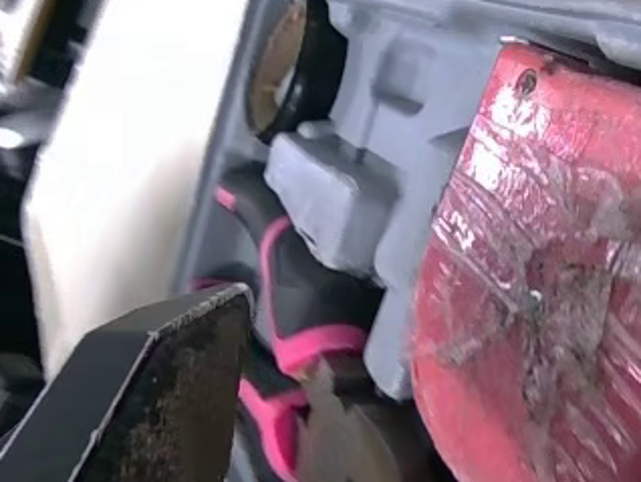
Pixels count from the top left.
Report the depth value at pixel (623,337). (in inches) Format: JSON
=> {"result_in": 3.3}
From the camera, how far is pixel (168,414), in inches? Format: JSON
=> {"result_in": 3.0}
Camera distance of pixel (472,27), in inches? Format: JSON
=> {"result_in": 5.4}
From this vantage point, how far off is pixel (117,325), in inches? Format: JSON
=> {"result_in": 3.1}
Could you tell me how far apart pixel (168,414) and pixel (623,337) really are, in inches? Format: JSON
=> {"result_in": 1.9}
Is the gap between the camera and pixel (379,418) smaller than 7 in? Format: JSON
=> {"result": true}
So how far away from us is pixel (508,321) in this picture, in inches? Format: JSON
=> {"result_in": 4.1}
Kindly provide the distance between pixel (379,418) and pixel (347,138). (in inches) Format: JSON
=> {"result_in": 2.8}
